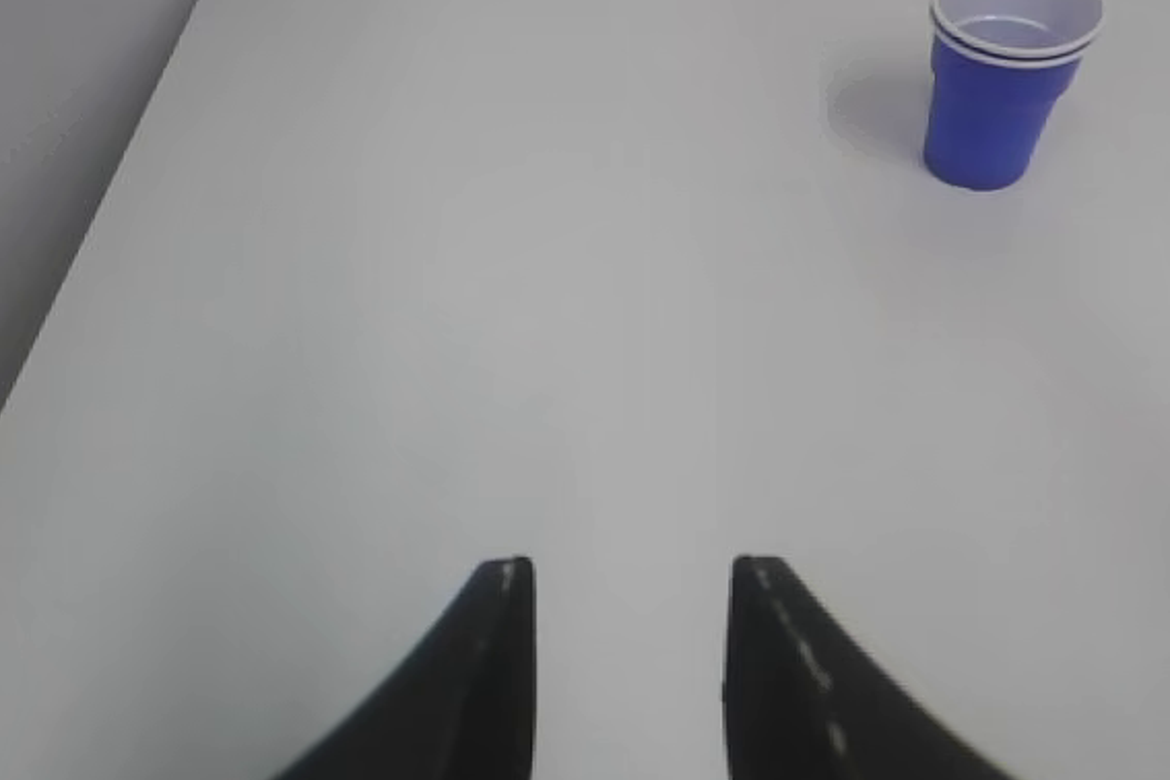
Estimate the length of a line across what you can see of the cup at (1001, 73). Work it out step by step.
Physical size ≈ 6.1 cm
Edge pixels: (935, 39), (1056, 103)
Apparent size = √((1056 - 935)² + (103 - 39)²) = 137 px
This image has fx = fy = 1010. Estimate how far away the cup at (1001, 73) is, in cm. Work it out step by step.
Depth = focal length × physical size / apparent size = 1010 × 6.1 / 137 = 45.0 cm
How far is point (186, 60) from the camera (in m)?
0.598
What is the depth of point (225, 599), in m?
0.382
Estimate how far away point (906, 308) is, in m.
0.454
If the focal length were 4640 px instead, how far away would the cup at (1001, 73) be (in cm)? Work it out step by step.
Depth = focal length × physical size / apparent size = 4640 × 6.1 / 137 = 206.6 cm
